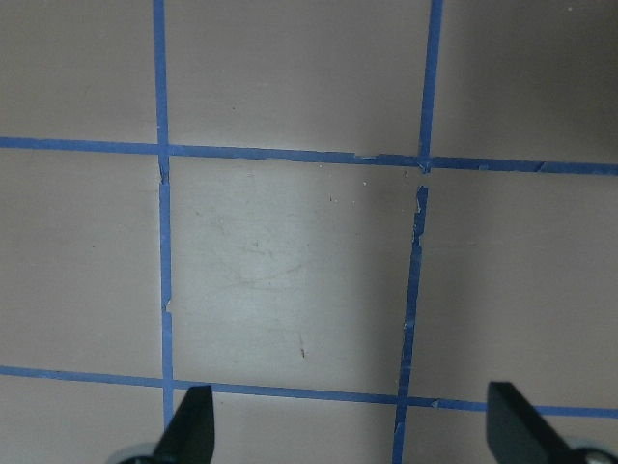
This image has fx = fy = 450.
Prompt: Is the point at [21, 371] less than 100 cm away from where the picture was taken?
Response: yes

Prompt: Give the 3D distance separating the point at [195, 281] and the point at [441, 122]. Measure in cm. Digits only.
Response: 27.3

Prompt: Give me the range from the camera to the point at [38, 181]. Measure in cm. Digits only.
Response: 42.5

